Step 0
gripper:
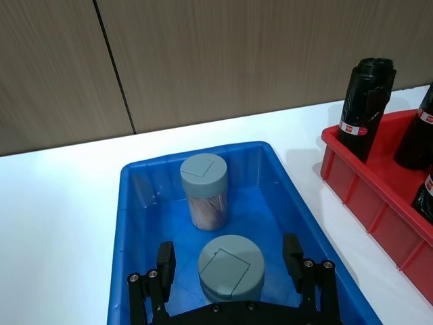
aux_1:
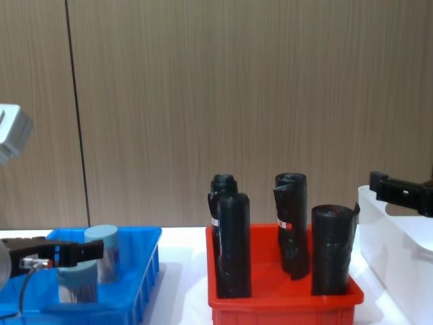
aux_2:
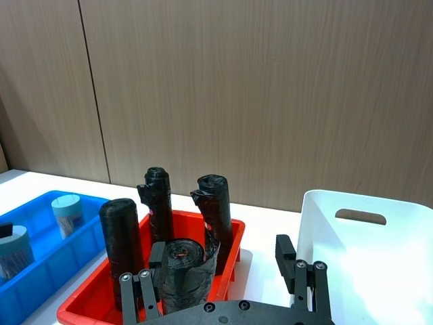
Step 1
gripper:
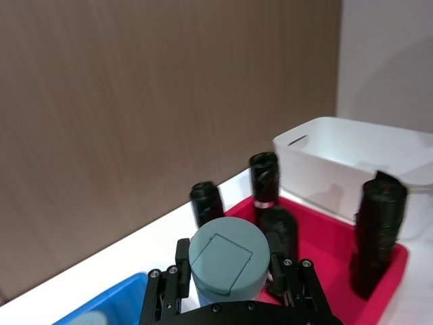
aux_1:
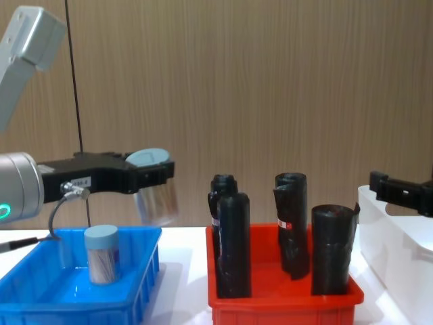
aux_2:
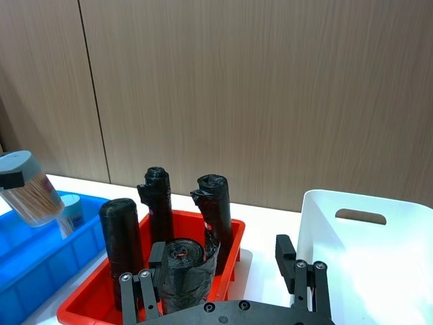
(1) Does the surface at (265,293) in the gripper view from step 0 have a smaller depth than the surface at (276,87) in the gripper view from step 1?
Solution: yes
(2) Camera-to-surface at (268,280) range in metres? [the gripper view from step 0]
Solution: 0.261m
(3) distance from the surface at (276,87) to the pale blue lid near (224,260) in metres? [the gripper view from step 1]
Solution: 0.623m
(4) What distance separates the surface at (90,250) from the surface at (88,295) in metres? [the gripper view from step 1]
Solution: 0.093m
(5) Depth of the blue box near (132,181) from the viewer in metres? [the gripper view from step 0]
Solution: 0.299m
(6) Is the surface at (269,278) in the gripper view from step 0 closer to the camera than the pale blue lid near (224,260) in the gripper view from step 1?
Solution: no
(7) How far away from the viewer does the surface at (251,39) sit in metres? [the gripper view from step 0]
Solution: 0.432m
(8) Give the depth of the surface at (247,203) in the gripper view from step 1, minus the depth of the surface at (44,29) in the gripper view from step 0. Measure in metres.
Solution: 0.103m
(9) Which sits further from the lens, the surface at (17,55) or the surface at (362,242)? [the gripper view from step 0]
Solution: the surface at (17,55)
